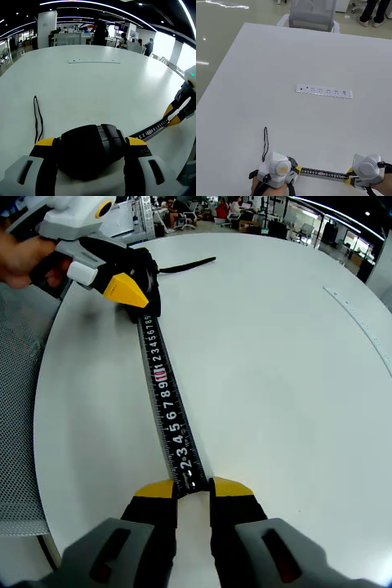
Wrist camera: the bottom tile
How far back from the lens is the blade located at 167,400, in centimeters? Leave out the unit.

13.9

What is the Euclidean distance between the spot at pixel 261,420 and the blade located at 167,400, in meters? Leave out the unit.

0.083

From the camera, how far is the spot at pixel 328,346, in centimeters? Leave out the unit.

18.3

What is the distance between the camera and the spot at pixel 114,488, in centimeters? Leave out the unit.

12.0

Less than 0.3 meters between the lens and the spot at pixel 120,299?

Yep

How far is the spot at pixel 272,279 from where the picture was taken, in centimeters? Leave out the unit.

25.6

